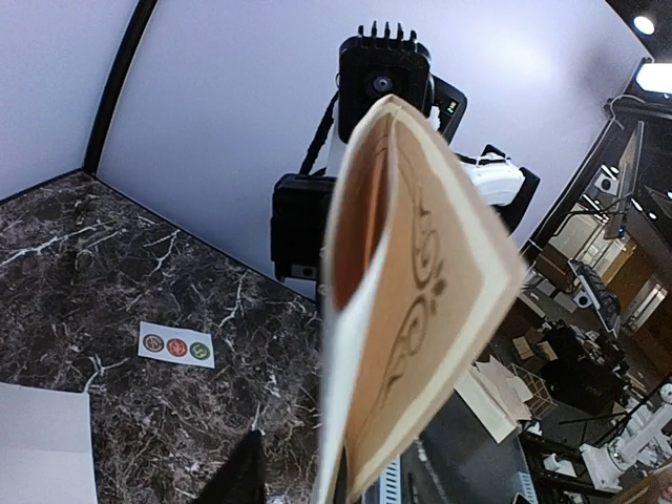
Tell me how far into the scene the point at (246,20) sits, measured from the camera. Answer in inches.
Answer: Roughly 23.9 inches.
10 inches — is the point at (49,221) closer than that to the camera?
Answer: No.
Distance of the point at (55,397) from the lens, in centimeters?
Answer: Roughly 31.4 centimeters.
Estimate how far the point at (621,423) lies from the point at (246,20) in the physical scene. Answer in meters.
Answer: Roughly 3.672 meters.
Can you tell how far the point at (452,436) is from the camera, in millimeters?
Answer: Roughly 614 millimeters.
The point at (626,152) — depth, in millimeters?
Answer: Roughly 579 millimeters.
